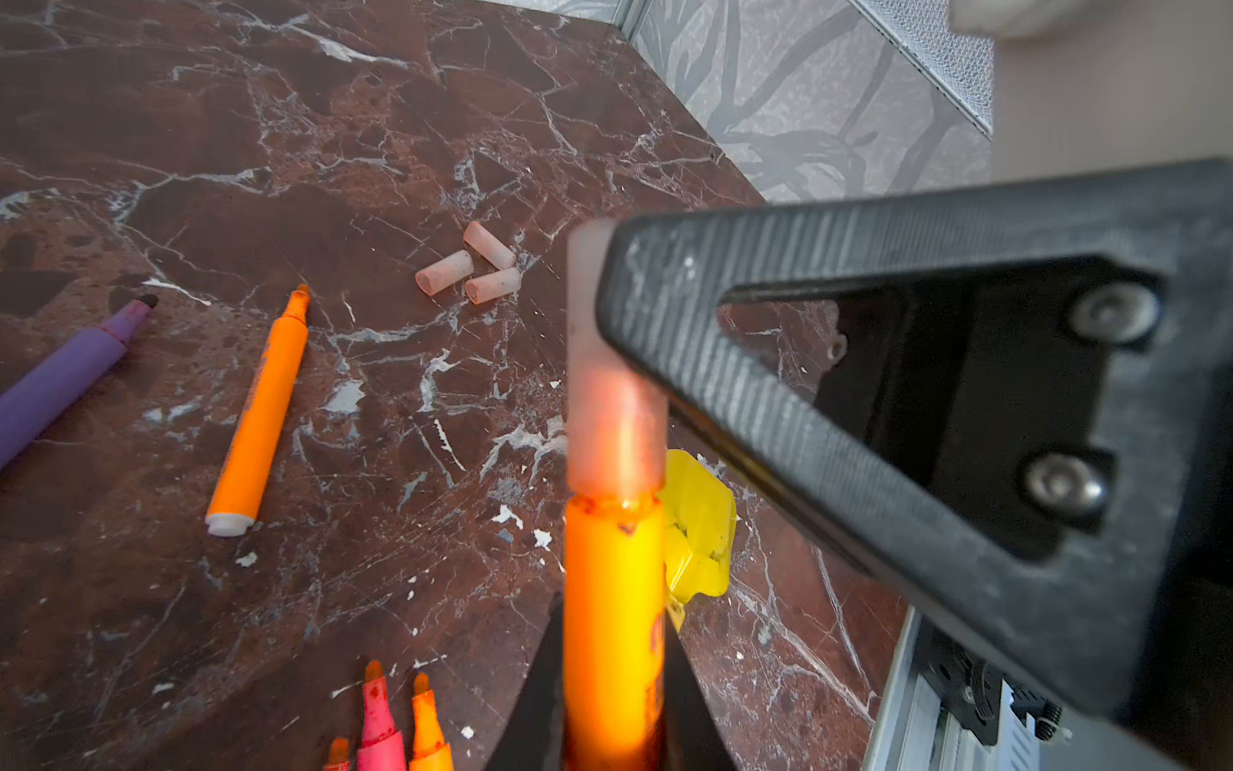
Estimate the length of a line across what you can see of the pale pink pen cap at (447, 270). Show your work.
Actual size ≈ 3.8 cm
Edge pixels: (419, 286), (471, 258)
Apparent size = √((471 - 419)² + (286 - 258)²) = 59 px
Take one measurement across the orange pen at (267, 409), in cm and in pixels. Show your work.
Actual size ≈ 11.8 cm
Edge pixels: (224, 536), (308, 294)
Apparent size = √((308 - 224)² + (536 - 294)²) = 256 px
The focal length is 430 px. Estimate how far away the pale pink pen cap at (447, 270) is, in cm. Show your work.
Depth = focal length · actual size / apparent size = 430 · 3.8 / 59 = 27.7 cm
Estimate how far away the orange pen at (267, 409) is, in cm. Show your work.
Depth = focal length · actual size / apparent size = 430 · 11.8 / 256 = 19.8 cm
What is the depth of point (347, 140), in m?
0.307
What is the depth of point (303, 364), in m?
0.224
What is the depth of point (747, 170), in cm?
67.1
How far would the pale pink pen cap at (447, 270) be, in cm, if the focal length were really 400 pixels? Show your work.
Depth = focal length · actual size / apparent size = 400 · 3.8 / 59 = 25.8 cm
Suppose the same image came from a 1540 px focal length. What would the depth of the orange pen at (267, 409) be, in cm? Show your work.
Depth = focal length · actual size / apparent size = 1540 · 11.8 / 256 = 71.0 cm
